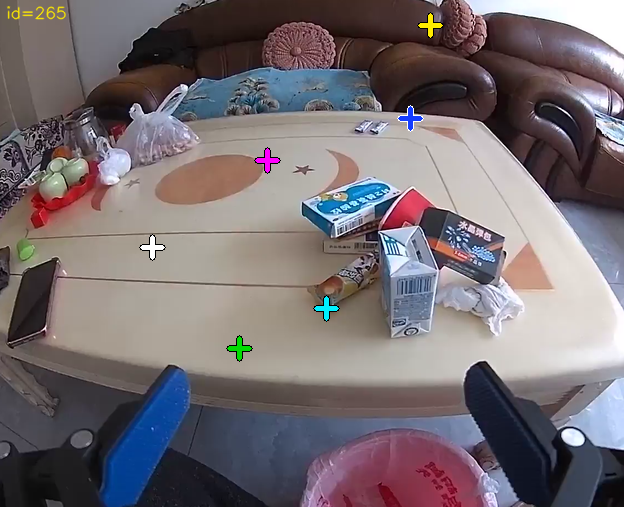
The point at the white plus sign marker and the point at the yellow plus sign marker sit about 1755 millimeters from each other.
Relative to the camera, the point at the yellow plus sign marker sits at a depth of 1416 millimeters.
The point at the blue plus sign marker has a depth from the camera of 814 millimeters.
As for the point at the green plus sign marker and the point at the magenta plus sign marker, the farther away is the point at the magenta plus sign marker.
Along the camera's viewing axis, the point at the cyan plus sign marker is 344 millimeters out.
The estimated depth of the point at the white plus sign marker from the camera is 445 millimeters.
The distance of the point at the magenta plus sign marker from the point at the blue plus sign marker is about 424 millimeters.
